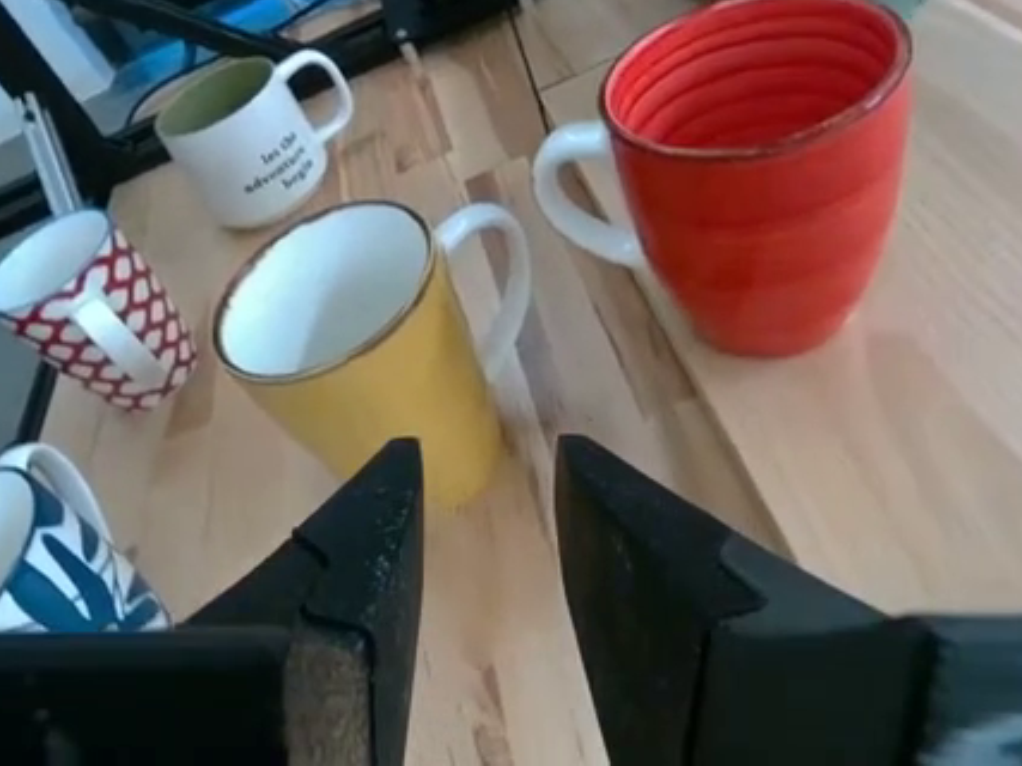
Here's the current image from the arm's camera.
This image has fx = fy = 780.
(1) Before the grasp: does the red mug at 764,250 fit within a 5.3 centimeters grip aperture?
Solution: No
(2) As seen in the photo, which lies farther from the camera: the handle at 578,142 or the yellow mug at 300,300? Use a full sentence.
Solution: Seen from the camera, of the handle at 578,142 and the yellow mug at 300,300 the further one is the yellow mug.
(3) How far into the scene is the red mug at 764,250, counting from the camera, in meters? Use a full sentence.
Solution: The estimated depth of the red mug at 764,250 from the camera is 0.233 meters.
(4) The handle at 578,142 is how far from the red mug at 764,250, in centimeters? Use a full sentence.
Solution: Between the red mug at 764,250 and the handle at 578,142, the distance is 7.2 centimeters.
